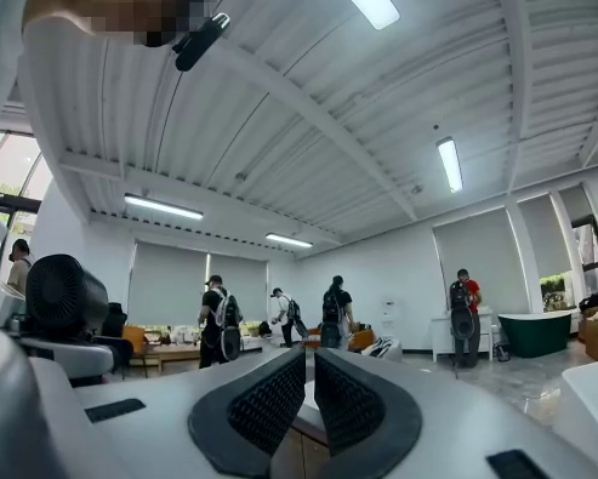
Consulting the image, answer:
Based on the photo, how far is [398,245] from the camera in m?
3.54

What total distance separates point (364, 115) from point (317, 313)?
4.40 meters

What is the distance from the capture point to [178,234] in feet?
12.34

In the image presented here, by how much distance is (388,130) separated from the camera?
5.491 ft

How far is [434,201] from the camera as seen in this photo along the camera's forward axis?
290.3 cm

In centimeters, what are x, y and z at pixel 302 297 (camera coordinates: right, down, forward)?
(9.5, 168.0, 508.1)

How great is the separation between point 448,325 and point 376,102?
315.8 centimetres

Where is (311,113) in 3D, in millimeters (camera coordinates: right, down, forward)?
(90, -1080, 1407)

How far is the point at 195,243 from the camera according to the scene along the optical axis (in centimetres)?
395.9

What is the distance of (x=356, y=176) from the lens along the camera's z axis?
2.42 meters

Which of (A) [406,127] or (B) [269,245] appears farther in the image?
(B) [269,245]

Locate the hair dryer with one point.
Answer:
[61, 298]

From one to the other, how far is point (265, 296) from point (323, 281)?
64.52 inches

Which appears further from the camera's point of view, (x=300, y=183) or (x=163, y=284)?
(x=163, y=284)

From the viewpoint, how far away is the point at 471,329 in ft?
5.30

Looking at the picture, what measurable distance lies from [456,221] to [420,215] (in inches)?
29.51

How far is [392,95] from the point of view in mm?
1304

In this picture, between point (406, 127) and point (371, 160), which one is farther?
point (371, 160)
